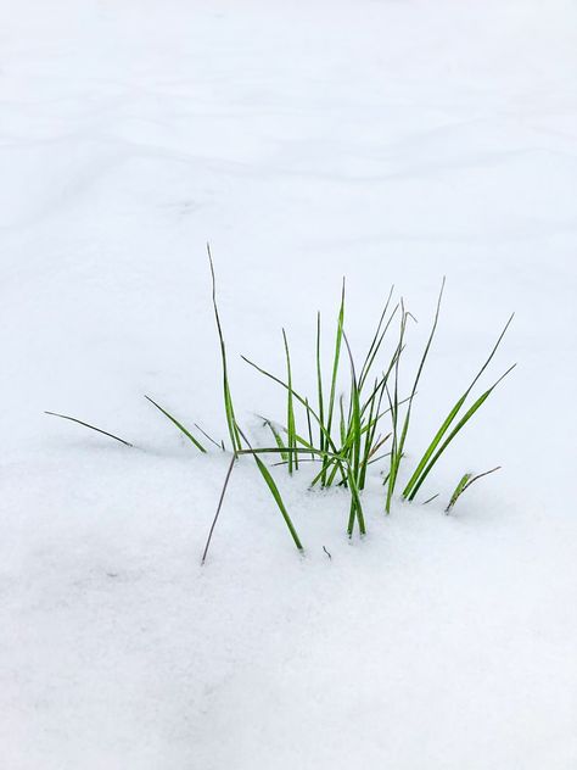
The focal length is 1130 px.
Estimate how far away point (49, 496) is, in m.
0.61
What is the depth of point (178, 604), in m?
0.55
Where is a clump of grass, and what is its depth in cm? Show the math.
Pixel: (346, 418)
Edges: (57, 414), (510, 370)
Size in pixels = sqrt((510 - 57)^2 + (414 - 370)^2) = 455 px
Physical size: about 26.2 cm
Depth = focal length * physical size / size in pixels = 1130 * 26.2 / 455 = 65.1 cm
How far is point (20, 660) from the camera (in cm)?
53.0
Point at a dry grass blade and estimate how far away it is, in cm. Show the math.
Pixel: (90, 427)
Edges: (44, 412), (133, 445)
Size in pixels = sqrt((133 - 44)^2 + (445 - 412)^2) = 95 px
Physical size: about 5.1 cm
Depth = focal length * physical size / size in pixels = 1130 * 5.1 / 95 = 60.7 cm
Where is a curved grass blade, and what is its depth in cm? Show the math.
Pixel: (227, 385)
Edges: (207, 244), (234, 451)
Size in pixels = sqrt((234 - 207)^2 + (451 - 244)^2) = 209 px
Physical size: about 11.1 cm
Depth = focal length * physical size / size in pixels = 1130 * 11.1 / 209 = 60.0 cm
